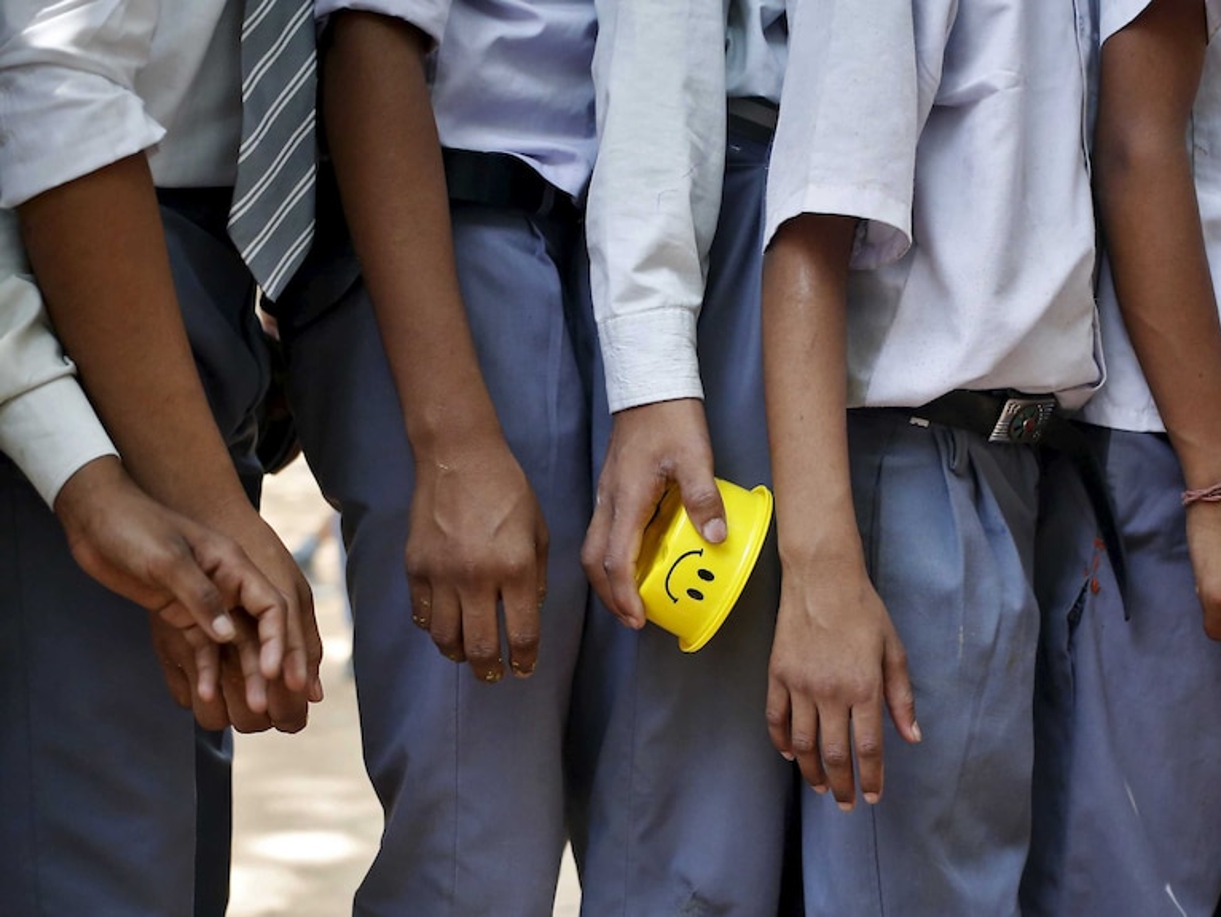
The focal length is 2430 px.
- camera range to the plastic yellow object (m): 1.26
- depth offset pixel (1107, 294) relative to pixel (113, 152) (m): 0.24
- Euclidean pixel (1044, 93)–the plastic yellow object at (700, 565) (m): 0.32
- depth reading for pixel (1044, 93) (m): 1.32
- estimated depth of pixel (69, 431) (m): 1.16
- spatial distance pixel (113, 152) to pixel (1107, 294) (m): 0.57
